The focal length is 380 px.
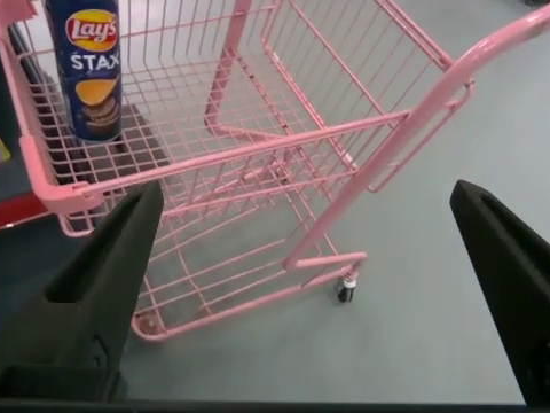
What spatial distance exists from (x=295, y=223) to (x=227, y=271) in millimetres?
251

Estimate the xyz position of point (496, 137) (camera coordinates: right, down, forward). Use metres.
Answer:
(0.900, -0.281, 1.532)

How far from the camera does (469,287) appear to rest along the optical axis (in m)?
1.18

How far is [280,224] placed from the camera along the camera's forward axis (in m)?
1.12

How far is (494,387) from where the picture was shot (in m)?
1.03

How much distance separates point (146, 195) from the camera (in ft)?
0.36

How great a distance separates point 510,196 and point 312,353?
0.98m

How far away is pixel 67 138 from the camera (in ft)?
1.61

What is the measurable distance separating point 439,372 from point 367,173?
0.80 meters

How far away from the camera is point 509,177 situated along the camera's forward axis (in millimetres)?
1445

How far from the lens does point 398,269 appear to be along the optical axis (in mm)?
1161

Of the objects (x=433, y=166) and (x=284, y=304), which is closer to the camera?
(x=284, y=304)

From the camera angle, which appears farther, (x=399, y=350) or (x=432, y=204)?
(x=432, y=204)

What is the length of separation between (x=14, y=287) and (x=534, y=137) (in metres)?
1.88

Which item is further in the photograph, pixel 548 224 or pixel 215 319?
pixel 548 224

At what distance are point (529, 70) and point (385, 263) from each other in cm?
135.8

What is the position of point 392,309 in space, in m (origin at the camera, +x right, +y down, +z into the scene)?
(0.342, 0.301, 1.097)

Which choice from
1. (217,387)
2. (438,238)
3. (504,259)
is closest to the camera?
(504,259)

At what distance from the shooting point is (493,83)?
1.69 metres

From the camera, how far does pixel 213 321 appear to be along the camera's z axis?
991 mm

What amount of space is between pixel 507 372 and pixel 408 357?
0.28 m

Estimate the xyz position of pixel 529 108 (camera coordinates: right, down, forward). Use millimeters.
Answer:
(1119, -430, 1656)

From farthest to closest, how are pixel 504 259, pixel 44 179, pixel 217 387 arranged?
pixel 217 387 → pixel 44 179 → pixel 504 259
